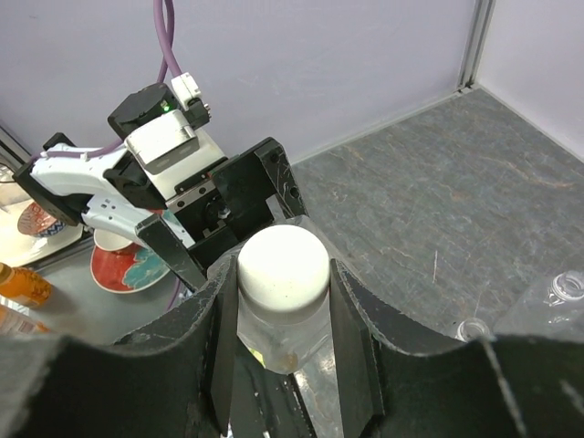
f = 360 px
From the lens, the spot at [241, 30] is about 66 cm away.
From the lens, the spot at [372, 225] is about 73 cm away.
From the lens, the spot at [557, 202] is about 68 cm away.
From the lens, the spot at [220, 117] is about 78 cm away.
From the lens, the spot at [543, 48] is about 73 cm away.
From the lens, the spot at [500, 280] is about 62 cm away.
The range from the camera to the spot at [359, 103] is 89 cm.
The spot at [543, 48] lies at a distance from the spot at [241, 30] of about 62 cm.
